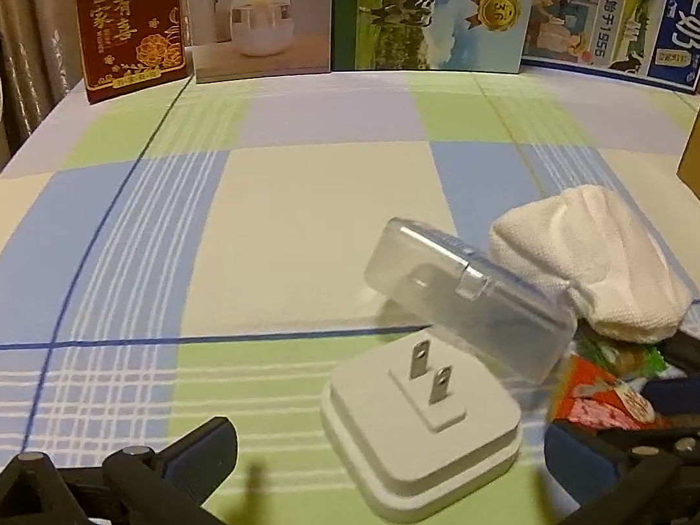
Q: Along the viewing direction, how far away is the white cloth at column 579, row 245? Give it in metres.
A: About 0.212 m
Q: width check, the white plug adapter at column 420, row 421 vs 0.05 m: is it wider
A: Yes
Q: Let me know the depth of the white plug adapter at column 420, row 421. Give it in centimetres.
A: About 16.2 cm
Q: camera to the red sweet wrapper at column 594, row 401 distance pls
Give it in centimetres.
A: About 18.6 cm
